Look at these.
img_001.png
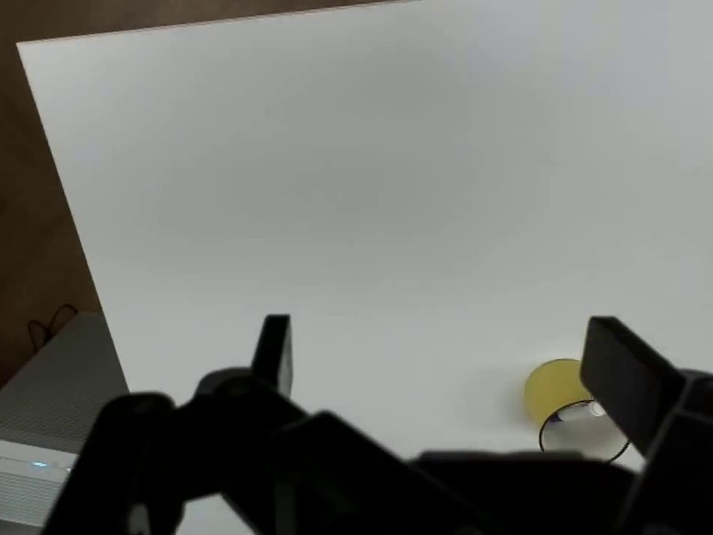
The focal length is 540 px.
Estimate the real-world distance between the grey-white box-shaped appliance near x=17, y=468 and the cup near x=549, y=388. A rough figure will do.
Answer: 1056 mm.
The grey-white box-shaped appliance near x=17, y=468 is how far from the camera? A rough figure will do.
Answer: 1085 mm.
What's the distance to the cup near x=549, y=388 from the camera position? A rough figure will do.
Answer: 614 mm.
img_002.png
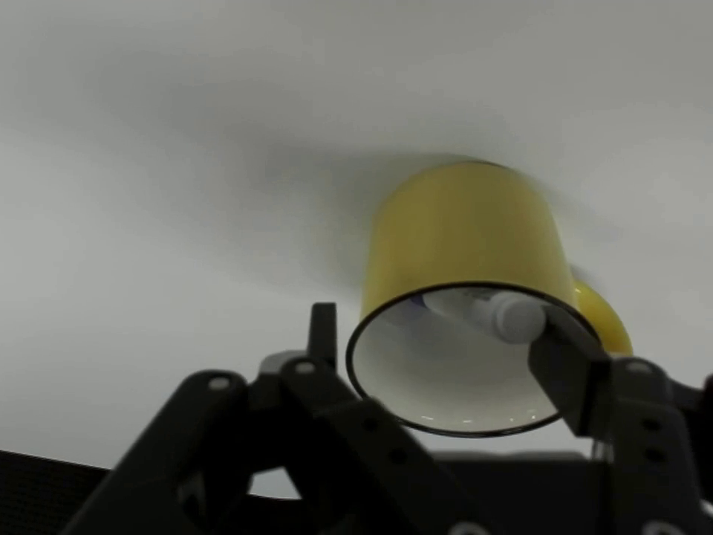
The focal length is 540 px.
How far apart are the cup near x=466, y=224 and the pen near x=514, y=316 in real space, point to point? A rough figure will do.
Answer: 50 mm.
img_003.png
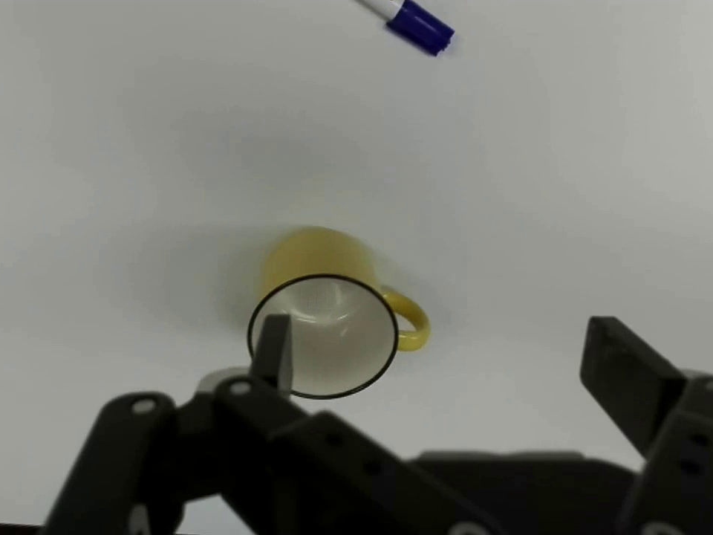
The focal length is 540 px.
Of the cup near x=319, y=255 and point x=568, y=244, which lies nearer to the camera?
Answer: The cup near x=319, y=255.
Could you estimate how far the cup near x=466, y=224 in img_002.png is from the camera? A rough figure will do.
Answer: 207 mm.
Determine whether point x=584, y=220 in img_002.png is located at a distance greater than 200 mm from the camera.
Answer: Yes.
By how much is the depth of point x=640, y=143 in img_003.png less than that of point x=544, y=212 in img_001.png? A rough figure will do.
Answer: 181 mm.
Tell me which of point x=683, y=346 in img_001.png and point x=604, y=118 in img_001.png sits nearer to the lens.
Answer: Point x=604, y=118 in img_001.png.
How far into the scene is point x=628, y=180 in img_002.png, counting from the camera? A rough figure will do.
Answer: 244 mm.
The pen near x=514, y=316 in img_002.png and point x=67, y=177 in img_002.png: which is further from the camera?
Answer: Point x=67, y=177 in img_002.png.
